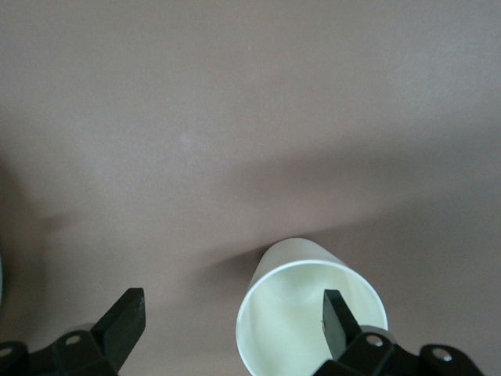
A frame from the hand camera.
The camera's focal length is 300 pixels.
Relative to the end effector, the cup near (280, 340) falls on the right.
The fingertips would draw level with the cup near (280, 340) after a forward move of 2.5cm.
